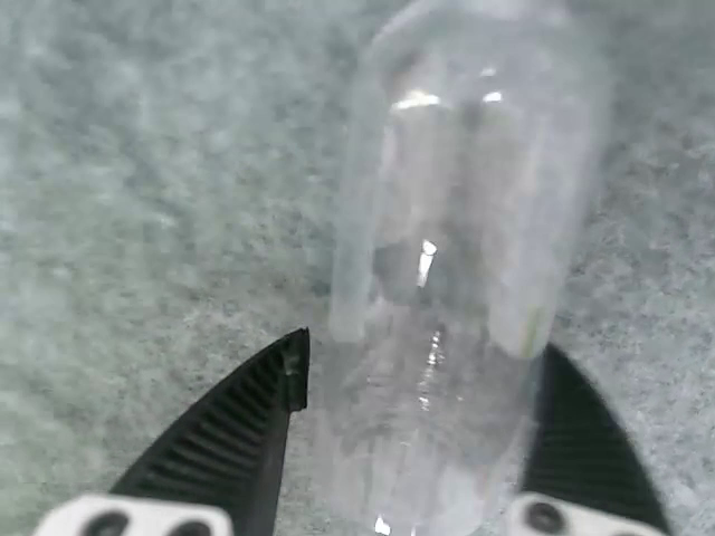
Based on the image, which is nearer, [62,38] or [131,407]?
[62,38]

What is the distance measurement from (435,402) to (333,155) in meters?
0.064

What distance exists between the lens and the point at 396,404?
12.5 cm

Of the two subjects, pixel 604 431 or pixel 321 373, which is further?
pixel 321 373

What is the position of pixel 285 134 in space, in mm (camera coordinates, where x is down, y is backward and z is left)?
(-29, -110, 18)

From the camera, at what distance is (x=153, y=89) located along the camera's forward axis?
107mm

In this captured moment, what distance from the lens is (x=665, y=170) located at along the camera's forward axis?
0.110 meters

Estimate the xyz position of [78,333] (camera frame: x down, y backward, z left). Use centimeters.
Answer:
(1.7, -13.1, 7.5)

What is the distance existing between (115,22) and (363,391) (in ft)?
0.320

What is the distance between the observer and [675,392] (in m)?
0.132

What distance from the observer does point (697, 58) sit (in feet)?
0.333

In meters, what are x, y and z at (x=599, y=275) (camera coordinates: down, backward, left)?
(0.002, -0.121, -0.055)

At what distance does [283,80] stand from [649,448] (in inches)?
5.32

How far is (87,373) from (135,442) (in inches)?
0.99

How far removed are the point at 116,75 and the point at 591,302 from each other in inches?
4.69

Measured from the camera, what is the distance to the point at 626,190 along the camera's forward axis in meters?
0.112

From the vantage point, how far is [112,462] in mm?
148

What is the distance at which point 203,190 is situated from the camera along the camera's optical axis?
11.5 centimetres

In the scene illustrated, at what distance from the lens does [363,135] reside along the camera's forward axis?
0.358 ft

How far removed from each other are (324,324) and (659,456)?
3.98 inches
